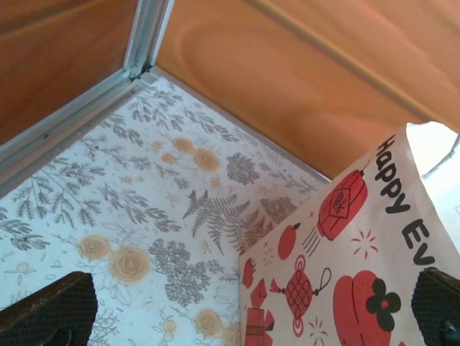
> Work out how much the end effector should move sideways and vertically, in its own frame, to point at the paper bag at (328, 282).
It's 0.059 meters right and 0.117 meters down in the gripper's frame.
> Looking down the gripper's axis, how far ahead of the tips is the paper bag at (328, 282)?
Around 0.121 meters to go.
